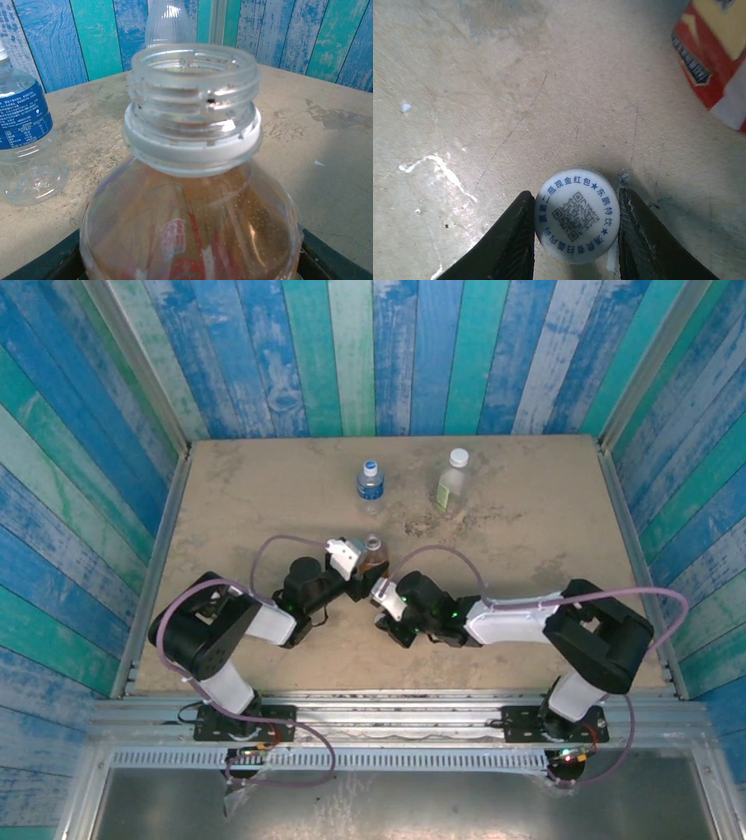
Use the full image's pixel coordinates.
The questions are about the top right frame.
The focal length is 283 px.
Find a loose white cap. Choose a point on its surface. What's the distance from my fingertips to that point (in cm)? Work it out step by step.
Where the fingertips would meet: at (577, 205), depth ≈ 9.6 cm
Loose white cap: at (575, 215), depth ≈ 9.0 cm
Ahead = object depth − fingertip depth = 9.0 − 9.6 = -0.6 cm
Right of the fingertips ≈ -0.1 cm
Down from the fingertips ≈ 0.1 cm
Total distance = √(ahead² + right² + down²) = √((-0.6)² + (-0.1)² + 0.1²) = 0.6 cm
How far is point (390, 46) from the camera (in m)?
0.143
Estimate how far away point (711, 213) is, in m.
0.110
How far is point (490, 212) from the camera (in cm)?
11.7
